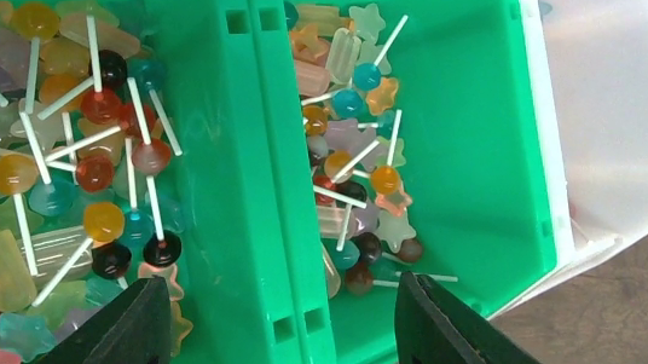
[request] Does the direction the gripper faces take it within 3.8 cm of the green plastic bin near column 474, row 178? Return JSON.
[reply] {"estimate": false}
[request] What forward advance puts the fingertips level with the green plastic bin near column 474, row 178, in centimetres? A rough figure will do. Return JSON.
[reply] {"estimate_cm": 11}
